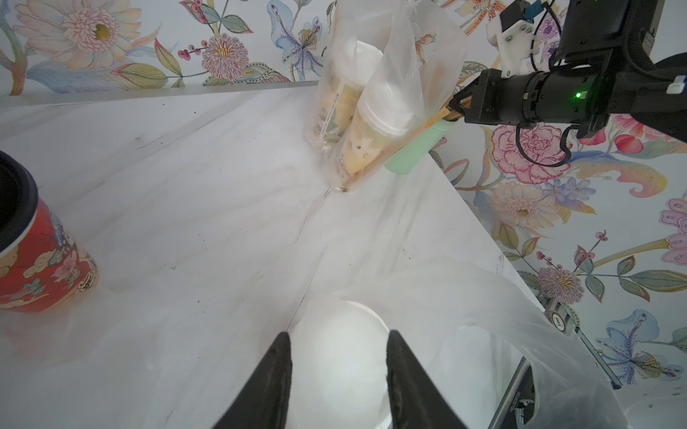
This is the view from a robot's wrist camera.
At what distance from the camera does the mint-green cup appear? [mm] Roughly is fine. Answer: ~516 millimeters
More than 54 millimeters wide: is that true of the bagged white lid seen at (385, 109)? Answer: Yep
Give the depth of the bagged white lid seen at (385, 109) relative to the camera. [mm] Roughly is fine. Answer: ~312 millimeters
